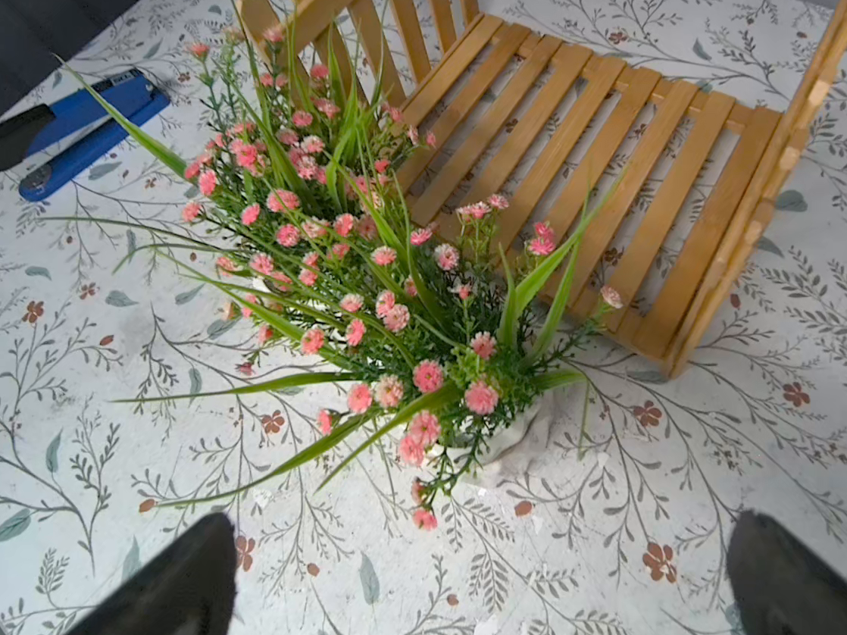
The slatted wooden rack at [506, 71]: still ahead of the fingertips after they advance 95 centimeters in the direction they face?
No
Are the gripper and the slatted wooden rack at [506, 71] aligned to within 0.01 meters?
No
